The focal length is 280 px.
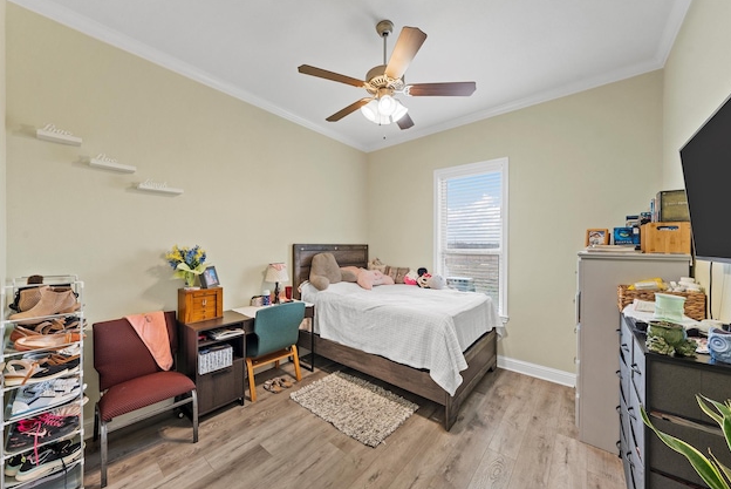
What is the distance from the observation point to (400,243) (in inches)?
167

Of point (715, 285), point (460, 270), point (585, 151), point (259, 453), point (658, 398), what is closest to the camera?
point (658, 398)

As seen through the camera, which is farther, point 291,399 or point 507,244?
point 507,244

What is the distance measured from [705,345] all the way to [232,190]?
3.38 m

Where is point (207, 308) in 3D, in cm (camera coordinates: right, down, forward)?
(-138, 57, 246)

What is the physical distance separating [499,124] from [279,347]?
3403mm

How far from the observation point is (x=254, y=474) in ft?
5.72

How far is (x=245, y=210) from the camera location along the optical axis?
118 inches

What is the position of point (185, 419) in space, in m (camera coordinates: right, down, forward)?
(-1.44, 1.41, 2.26)

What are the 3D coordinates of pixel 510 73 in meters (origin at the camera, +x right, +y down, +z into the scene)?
(1.34, -1.58, 2.65)

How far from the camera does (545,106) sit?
3.02m

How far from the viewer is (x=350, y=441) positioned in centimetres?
204

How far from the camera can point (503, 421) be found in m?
2.29

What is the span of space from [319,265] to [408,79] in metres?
2.26

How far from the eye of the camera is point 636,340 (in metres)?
1.31

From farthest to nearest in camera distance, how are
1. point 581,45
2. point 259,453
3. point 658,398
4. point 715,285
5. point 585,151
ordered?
point 585,151 → point 581,45 → point 259,453 → point 715,285 → point 658,398

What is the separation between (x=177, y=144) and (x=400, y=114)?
1972 mm

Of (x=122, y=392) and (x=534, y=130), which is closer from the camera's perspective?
(x=122, y=392)

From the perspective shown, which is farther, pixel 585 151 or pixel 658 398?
pixel 585 151

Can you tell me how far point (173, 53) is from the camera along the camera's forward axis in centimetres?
236

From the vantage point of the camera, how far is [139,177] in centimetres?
229

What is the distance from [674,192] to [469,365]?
1854mm

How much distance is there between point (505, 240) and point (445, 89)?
1.98m
